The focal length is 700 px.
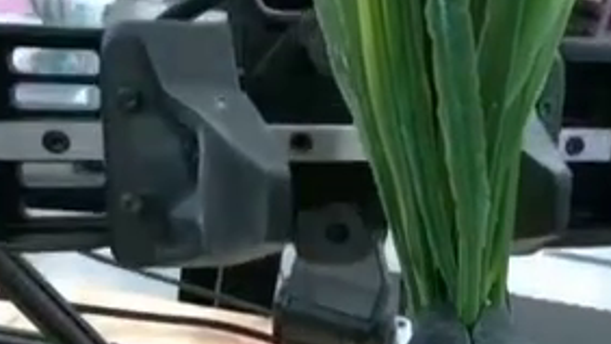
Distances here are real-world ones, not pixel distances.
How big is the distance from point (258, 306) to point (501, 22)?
62.8 centimetres

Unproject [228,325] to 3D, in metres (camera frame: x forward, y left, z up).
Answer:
(0.676, 0.071, -0.148)

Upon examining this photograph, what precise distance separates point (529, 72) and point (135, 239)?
102mm

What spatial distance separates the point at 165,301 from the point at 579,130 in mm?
579

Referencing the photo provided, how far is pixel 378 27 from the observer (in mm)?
111

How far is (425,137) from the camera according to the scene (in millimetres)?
112

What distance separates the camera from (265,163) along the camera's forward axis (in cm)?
13.5

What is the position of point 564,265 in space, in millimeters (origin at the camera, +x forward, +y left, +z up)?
(3013, -1171, -419)

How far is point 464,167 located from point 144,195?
8.6 cm

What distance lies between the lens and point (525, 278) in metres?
2.82

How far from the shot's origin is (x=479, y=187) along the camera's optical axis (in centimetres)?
10.7

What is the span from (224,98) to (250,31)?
0.148ft

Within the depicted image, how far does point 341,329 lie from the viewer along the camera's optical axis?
49.1 centimetres

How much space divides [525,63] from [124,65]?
93 mm

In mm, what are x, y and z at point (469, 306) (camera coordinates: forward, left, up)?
(107, -26, -21)

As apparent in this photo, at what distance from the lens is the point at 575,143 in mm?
188

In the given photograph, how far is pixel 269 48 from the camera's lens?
0.645ft

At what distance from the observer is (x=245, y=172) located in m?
0.14
